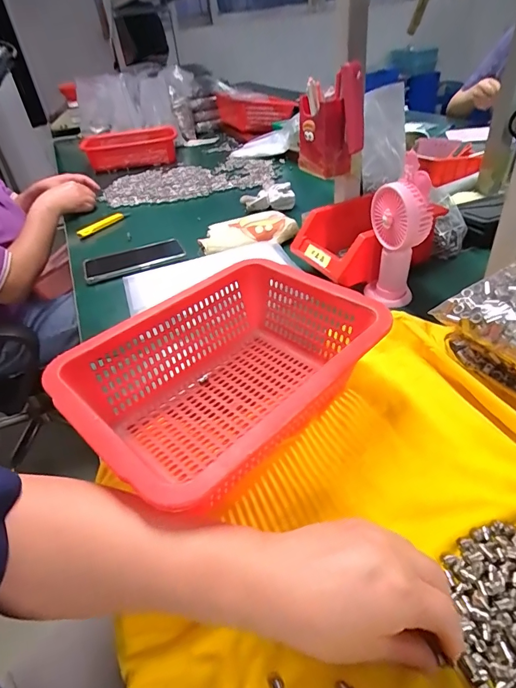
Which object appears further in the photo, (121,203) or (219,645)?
(121,203)

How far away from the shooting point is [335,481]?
336mm

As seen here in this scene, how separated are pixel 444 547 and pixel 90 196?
0.989 m

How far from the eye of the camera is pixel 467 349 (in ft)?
1.364

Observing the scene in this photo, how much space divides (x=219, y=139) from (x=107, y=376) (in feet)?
4.526

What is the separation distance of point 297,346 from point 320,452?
5.54 inches

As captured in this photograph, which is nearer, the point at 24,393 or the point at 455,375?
the point at 455,375

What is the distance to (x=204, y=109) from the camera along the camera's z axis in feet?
4.958

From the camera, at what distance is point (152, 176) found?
1.161 metres

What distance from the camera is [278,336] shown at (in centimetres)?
47.6

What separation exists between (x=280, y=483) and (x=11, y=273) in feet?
2.429

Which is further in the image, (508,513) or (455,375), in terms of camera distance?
(455,375)

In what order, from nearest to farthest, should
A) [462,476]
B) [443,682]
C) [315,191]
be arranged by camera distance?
[443,682] < [462,476] < [315,191]

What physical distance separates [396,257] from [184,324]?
274 millimetres

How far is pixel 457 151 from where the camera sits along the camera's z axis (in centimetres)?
80.7

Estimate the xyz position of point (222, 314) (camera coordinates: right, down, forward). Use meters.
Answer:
(-0.039, -0.034, 0.457)

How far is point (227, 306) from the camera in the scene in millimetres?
461

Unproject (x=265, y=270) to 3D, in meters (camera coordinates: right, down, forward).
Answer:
(0.008, -0.084, 0.466)

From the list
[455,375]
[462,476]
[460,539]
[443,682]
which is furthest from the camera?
[455,375]

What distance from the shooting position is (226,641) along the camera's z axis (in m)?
0.254

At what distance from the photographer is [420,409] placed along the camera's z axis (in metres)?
0.389

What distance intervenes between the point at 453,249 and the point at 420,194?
0.208 m

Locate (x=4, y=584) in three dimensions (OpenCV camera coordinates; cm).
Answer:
(-14.7, 13.9, 23.5)
